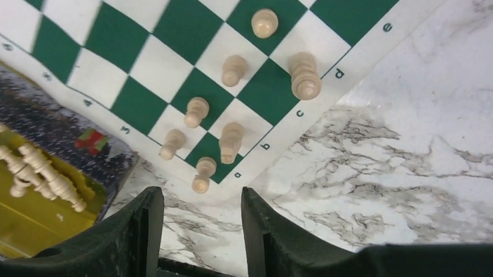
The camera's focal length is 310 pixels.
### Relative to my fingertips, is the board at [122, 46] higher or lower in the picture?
In the picture, the board at [122, 46] appears higher than the fingertips.

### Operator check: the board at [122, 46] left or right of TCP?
Hmm, left.

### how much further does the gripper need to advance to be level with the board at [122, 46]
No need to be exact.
That'd be 12 centimetres.

